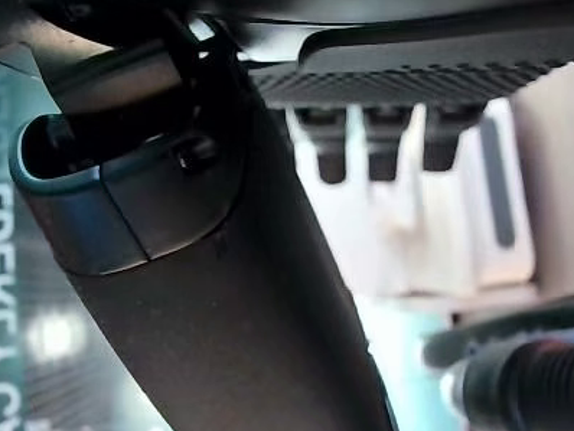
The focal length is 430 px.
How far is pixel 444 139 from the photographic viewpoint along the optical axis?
0.161 m

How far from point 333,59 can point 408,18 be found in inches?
0.50

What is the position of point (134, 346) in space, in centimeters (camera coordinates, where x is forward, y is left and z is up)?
(6.5, 2.2, -1.9)

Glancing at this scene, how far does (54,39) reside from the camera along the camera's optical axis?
56 millimetres

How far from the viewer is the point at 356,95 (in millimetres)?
88

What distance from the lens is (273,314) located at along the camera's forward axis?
6.2cm

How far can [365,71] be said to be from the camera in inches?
2.72

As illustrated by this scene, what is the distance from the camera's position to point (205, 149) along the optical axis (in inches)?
2.18

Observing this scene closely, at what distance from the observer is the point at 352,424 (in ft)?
0.230

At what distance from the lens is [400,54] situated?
62 millimetres

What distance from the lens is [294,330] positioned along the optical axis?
63mm

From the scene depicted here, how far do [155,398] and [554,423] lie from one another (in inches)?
3.16

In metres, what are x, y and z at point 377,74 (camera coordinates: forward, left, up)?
(0.074, -0.015, 0.024)

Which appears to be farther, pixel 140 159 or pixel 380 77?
pixel 380 77

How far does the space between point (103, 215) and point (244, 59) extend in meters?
0.031

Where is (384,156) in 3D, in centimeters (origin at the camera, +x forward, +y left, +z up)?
(18.1, -4.1, 2.5)

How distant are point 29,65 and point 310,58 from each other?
36mm

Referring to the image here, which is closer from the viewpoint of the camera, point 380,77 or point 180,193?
point 180,193

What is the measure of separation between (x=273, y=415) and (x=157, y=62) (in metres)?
0.054
